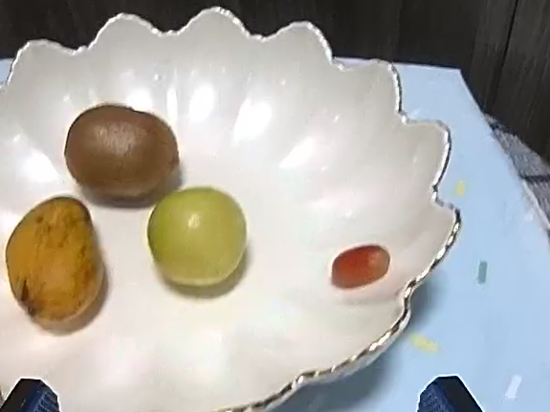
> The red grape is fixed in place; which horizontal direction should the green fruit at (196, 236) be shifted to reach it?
right
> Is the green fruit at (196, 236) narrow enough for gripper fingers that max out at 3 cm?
Nope.
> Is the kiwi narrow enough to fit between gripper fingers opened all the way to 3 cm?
Nope.
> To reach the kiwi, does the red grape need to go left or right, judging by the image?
left
